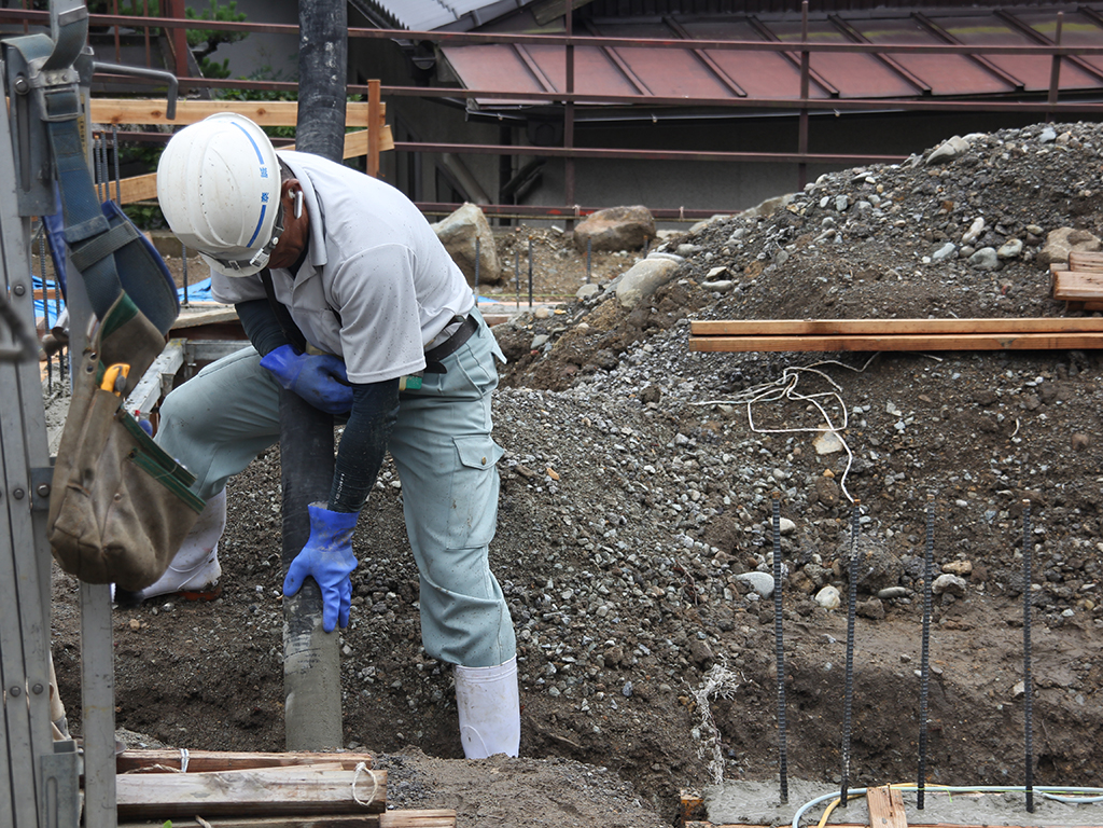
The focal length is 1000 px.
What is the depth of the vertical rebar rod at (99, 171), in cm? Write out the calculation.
Endpoints: (100, 130), (101, 204)
Real size ≈ 41.0 cm
Size in the image = √((101 - 100)² + (204 - 130)²) = 74 px
Distance from the camera = focal length × real size / size in the image = 1000 × 41.0 / 74 = 554.1 cm
